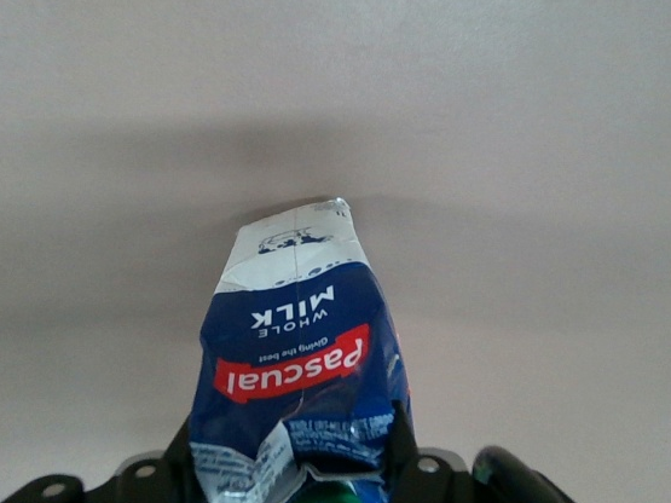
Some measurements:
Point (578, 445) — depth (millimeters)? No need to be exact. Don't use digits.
Four hundred twenty-three millimetres.
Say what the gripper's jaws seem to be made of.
Black plastic, with metal fasteners
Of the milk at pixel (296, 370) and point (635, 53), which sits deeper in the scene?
Point (635, 53).
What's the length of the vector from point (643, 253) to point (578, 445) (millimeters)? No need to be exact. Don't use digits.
One hundred eighty-seven millimetres.
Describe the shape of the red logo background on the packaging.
It is a slanted, ribbon-like banner that is roughly rectangular.
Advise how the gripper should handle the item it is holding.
Gently, without squeezing or puncturing it
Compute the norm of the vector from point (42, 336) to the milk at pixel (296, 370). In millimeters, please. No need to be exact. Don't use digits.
Three hundred thirty-one millimetres.
